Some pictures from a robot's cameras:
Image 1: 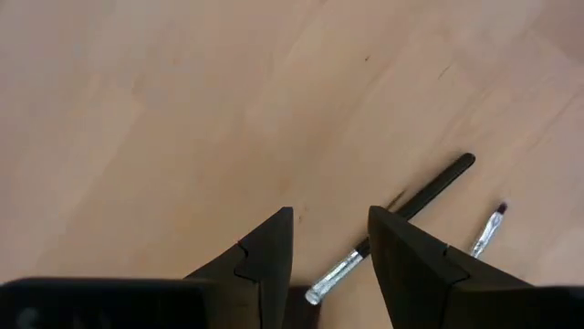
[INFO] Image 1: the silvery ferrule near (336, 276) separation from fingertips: 3.1 in
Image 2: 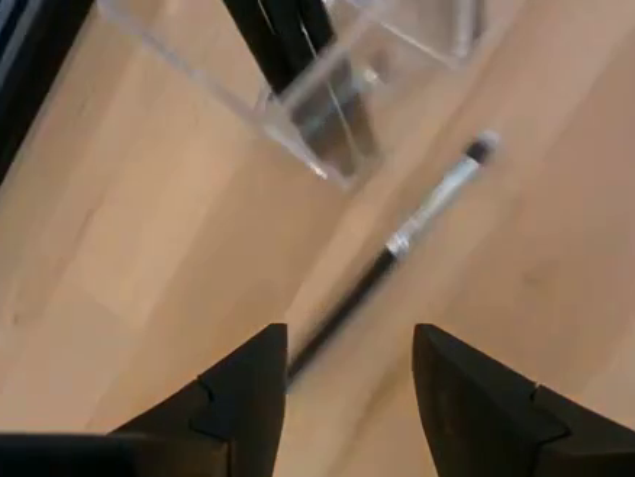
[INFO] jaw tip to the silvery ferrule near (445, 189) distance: 2.8 in
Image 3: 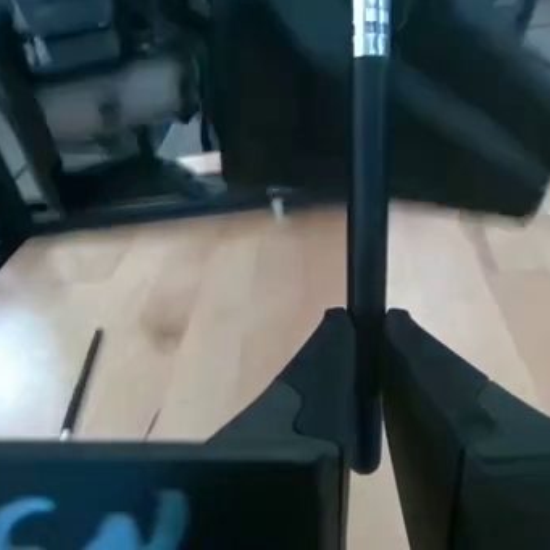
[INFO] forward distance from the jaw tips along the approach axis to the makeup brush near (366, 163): 0.4 in
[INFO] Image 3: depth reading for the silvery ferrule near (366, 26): 4.0 in
